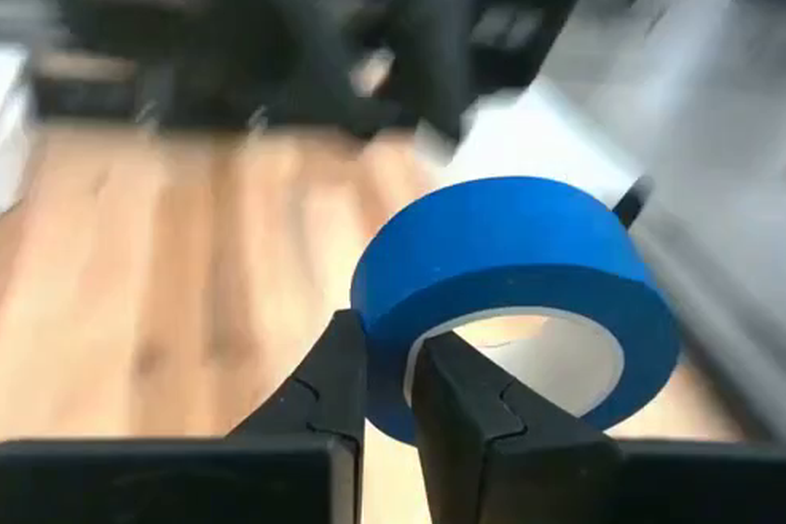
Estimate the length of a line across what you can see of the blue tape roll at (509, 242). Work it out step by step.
Real size ≈ 5.1 cm
Edges: (360, 316), (660, 294)
Size in the image = √((660 - 360)² + (316 - 294)²) = 301 px
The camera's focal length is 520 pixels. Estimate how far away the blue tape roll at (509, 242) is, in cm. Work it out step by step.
Distance from the camera = focal length · real size / size in the image = 520 · 5.1 / 301 = 8.8 cm
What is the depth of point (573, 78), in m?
3.159
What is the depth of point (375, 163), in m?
0.545
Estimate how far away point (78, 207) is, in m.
0.428
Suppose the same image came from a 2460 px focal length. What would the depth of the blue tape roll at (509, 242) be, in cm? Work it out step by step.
Distance from the camera = focal length · real size / size in the image = 2460 · 5.1 / 301 = 41.7 cm
